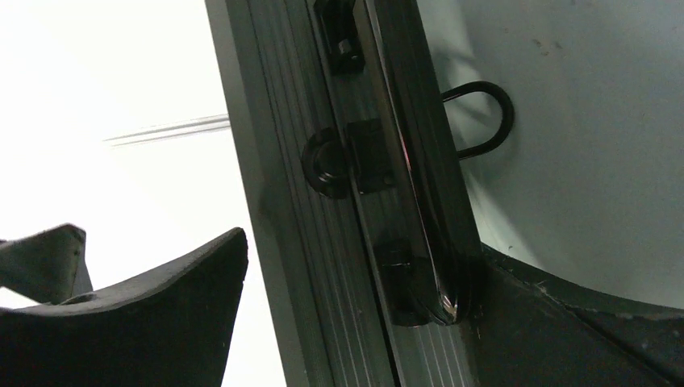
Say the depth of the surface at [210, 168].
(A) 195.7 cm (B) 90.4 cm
(B)
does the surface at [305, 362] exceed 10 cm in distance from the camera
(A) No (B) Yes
(B)
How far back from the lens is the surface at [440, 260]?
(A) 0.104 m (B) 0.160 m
(A)
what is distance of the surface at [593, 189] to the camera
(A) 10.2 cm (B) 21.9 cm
(A)
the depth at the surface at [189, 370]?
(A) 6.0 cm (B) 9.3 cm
(B)
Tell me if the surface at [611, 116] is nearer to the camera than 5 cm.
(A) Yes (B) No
(B)
